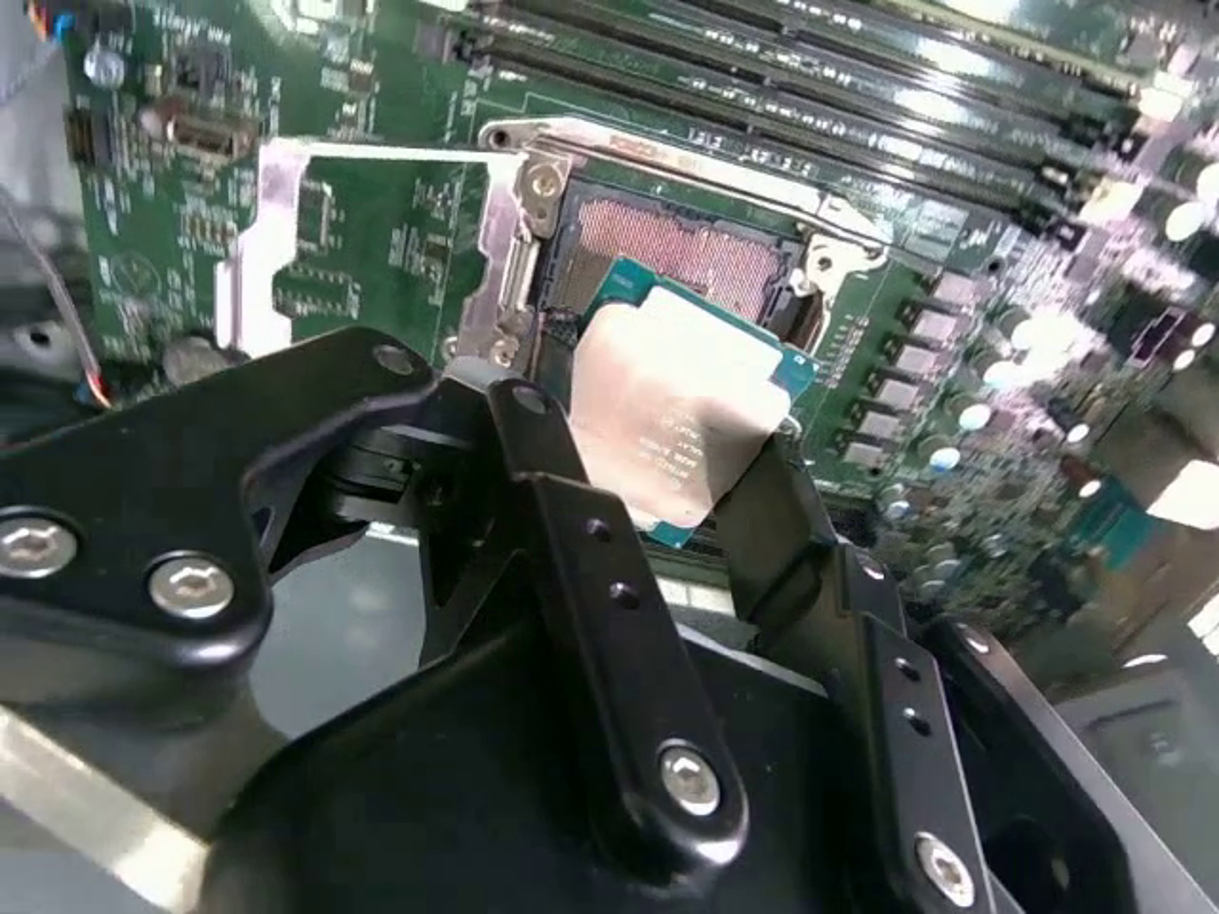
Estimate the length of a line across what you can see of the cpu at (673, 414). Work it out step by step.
True span ≈ 4.2 cm
Edge pixels: (574, 359), (752, 458)
Span in pixels = sqrt((752 - 574)^2 + (458 - 359)^2) = 204 px
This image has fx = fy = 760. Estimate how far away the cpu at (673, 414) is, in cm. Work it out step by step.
Depth = focal length * true span / span in pixels = 760 * 4.2 / 204 = 15.6 cm
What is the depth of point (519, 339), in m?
0.196
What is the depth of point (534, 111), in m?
0.169
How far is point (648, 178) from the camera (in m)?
0.176
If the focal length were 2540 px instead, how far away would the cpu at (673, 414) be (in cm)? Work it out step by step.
Depth = focal length * true span / span in pixels = 2540 * 4.2 / 204 = 52.3 cm
